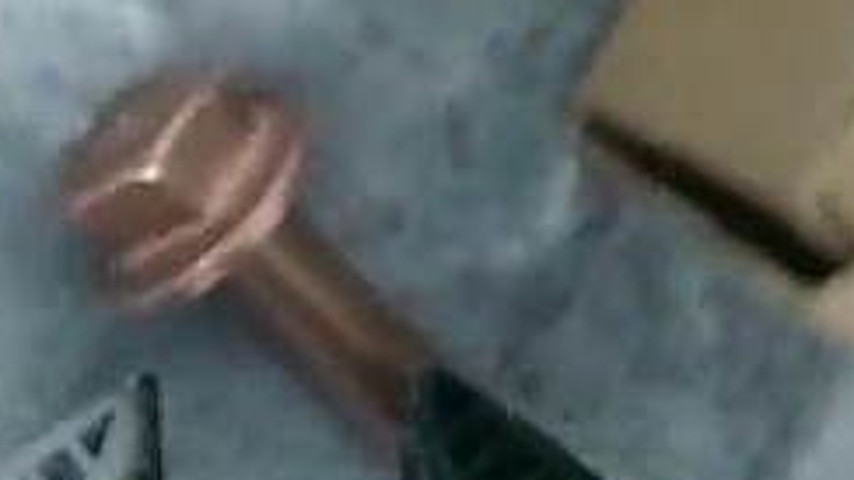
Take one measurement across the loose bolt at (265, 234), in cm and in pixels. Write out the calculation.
Actual span ≈ 2.9 cm
Edges: (84, 133), (389, 304)
Apparent span = √((389 − 84)² + (304 − 133)²) = 350 px
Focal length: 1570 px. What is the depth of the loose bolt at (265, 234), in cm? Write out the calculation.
Distance from the camera = focal length × actual span / apparent span = 1570 × 2.9 / 350 = 13.0 cm
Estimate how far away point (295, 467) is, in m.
0.138
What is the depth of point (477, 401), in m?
0.121
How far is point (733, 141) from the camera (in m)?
0.109
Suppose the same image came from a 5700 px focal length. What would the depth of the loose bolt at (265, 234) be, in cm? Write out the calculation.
Distance from the camera = focal length × actual span / apparent span = 5700 × 2.9 / 350 = 47.2 cm
